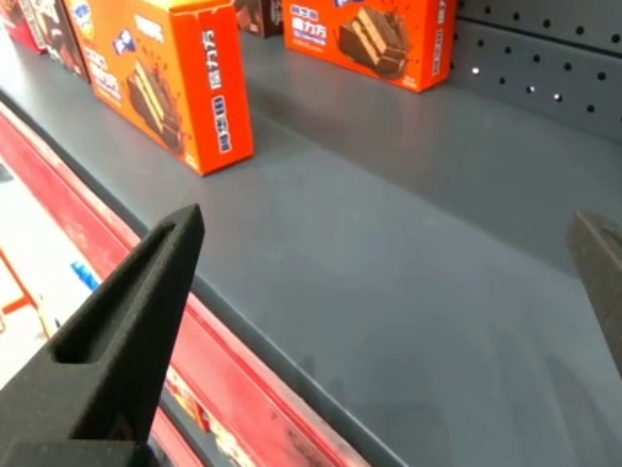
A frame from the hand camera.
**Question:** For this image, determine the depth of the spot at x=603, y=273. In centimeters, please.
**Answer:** 10.0 centimeters

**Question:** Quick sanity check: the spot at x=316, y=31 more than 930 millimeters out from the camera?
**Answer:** nope

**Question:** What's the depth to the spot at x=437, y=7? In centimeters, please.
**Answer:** 35.1 centimeters

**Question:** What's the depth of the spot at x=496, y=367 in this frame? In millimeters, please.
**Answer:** 174 millimeters

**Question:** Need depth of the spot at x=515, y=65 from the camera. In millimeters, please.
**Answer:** 347 millimeters

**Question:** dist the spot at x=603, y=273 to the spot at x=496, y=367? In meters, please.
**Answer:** 0.086 meters

